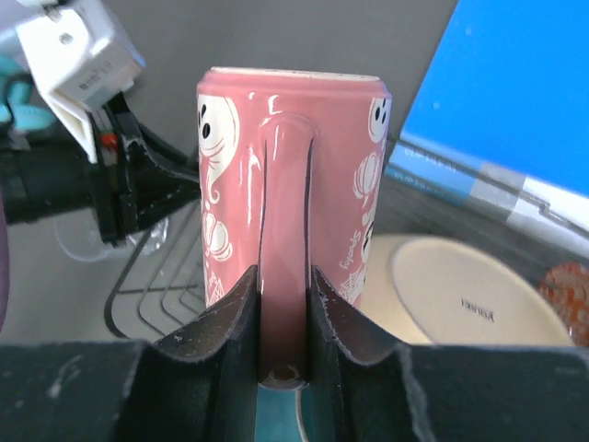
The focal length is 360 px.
Of the spot at pixel (462, 79) and the spot at pixel (144, 145), the camera is closer to the spot at pixel (144, 145).
Comparing how far the spot at pixel (371, 337) and the spot at pixel (140, 329) are from the camera, the nearer is the spot at pixel (371, 337).
From where the picture was taken, the spot at pixel (397, 60) is about 40 centimeters away.
The vector from the spot at pixel (397, 60) to the spot at pixel (125, 220) has a length of 33 centimeters.
Seen from the camera, the spot at pixel (125, 220) lies at a depth of 26 centimeters.
The depth of the spot at pixel (29, 209) is 21 centimeters.
